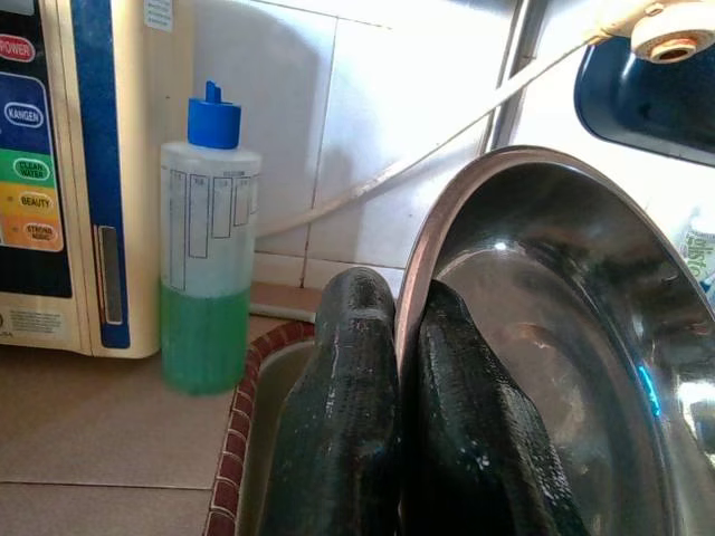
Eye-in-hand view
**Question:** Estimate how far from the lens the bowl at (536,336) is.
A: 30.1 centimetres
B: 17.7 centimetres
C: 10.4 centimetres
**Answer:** B: 17.7 centimetres

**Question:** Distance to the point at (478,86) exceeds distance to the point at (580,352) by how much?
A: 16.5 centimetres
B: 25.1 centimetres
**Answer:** B: 25.1 centimetres

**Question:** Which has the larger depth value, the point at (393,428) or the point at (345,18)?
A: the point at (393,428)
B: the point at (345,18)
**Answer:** B: the point at (345,18)

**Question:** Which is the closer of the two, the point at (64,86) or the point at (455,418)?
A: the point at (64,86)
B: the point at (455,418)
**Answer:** B: the point at (455,418)

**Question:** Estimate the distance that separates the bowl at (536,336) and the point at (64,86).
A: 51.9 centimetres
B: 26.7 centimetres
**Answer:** B: 26.7 centimetres

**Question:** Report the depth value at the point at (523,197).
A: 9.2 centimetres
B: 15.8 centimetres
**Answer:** B: 15.8 centimetres

